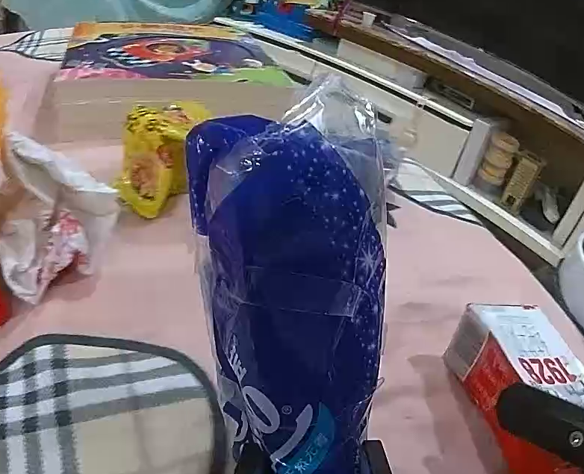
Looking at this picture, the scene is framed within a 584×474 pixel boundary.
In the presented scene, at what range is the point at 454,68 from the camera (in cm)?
130.3

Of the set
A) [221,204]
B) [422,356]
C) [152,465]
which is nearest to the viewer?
[221,204]

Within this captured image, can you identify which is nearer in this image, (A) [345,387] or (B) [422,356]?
(A) [345,387]

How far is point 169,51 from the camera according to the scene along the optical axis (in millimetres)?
356

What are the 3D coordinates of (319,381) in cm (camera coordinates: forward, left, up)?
(9.4, -0.6, -3.1)

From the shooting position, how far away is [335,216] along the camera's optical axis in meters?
0.090

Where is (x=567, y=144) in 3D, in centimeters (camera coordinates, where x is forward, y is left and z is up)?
(113.3, -76.6, 30.3)

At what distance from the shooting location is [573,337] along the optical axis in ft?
0.749

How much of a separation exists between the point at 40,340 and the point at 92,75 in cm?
20.6

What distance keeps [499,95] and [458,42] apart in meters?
0.291

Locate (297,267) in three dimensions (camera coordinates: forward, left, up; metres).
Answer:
(0.090, -0.001, -0.006)

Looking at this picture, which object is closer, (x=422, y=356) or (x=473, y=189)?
(x=422, y=356)

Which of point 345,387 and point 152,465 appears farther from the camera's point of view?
point 152,465

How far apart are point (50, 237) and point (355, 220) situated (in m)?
0.139

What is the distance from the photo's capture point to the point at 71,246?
7.09 inches

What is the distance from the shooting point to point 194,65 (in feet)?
1.107

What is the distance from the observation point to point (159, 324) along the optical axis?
180mm

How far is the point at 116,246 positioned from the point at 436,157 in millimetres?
1309

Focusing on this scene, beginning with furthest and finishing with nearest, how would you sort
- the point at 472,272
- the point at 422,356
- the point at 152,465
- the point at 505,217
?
the point at 505,217
the point at 472,272
the point at 422,356
the point at 152,465

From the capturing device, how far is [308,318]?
9.2 cm

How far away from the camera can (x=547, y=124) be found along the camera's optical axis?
1160 millimetres

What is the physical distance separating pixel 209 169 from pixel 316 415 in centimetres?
5.8
